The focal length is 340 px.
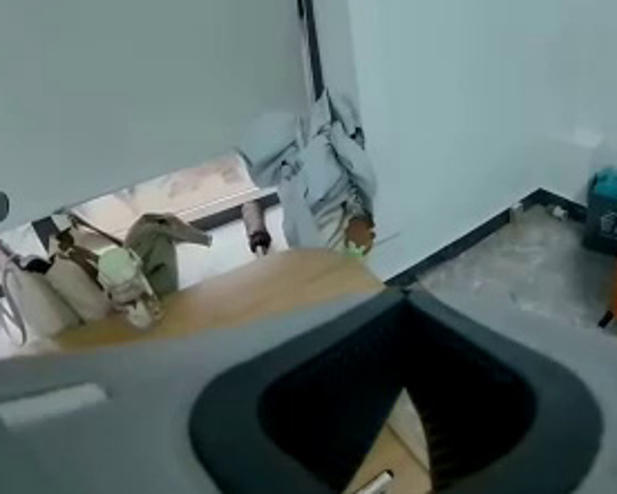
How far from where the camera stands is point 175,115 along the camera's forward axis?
921 mm

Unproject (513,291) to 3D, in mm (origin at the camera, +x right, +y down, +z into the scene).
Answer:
(716, 206, 1122)

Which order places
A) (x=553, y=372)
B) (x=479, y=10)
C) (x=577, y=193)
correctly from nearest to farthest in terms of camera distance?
1. (x=553, y=372)
2. (x=479, y=10)
3. (x=577, y=193)

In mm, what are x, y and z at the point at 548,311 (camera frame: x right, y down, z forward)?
(780, 278, 1006)

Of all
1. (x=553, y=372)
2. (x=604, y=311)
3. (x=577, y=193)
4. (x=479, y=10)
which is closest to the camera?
(x=553, y=372)

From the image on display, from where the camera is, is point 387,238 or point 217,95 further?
point 387,238

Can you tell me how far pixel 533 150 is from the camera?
4.051ft

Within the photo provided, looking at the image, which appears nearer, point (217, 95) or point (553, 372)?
point (553, 372)

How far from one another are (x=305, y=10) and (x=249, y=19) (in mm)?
172

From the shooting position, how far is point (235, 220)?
1194 millimetres

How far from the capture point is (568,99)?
3.378 ft

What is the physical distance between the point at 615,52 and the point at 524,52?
14.86 inches

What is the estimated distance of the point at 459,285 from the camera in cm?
123.1

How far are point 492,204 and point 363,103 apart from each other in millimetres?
821

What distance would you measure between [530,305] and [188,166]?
120.5 centimetres

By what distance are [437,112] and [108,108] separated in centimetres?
94.4

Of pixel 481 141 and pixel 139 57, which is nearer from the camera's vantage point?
pixel 139 57

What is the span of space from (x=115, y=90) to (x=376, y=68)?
2.303 feet

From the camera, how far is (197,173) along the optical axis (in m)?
1.237

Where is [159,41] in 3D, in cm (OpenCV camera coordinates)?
(-42.8, -49.9, 79.0)

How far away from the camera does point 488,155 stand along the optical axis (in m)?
1.120

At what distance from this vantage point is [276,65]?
3.096 ft

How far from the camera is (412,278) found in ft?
4.199
